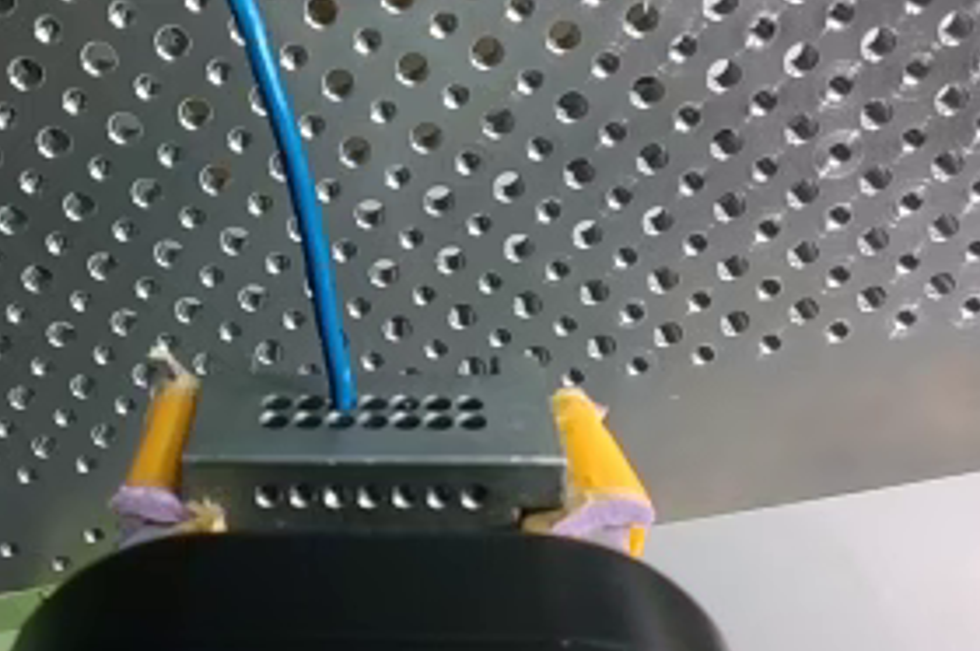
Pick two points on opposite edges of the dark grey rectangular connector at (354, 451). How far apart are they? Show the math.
Actual size ≈ 4.0 cm
Opposite edges: (187, 451), (558, 451)
Apparent size = 558 - 187 = 371 px
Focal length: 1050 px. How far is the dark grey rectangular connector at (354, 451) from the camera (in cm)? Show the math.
Depth = focal length * actual size / apparent size = 1050 * 4.0 / 371 = 11.3 cm
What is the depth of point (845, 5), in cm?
27.1
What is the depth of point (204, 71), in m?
0.277
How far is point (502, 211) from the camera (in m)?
0.298
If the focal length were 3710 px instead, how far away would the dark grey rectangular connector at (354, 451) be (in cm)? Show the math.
Depth = focal length * actual size / apparent size = 3710 * 4.0 / 371 = 40.0 cm
